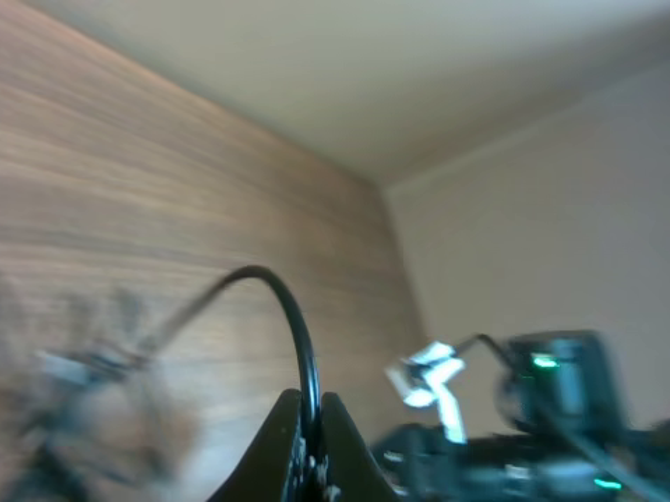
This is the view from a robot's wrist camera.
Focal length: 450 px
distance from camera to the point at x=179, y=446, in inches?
About 14.1 inches.
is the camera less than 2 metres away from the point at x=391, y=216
Yes.
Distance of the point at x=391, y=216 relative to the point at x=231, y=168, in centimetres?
About 51.9 centimetres.
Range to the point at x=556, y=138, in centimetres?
About 87.3 centimetres.
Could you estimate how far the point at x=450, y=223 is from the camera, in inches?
About 37.7 inches.
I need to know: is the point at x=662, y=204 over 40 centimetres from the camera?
Yes.
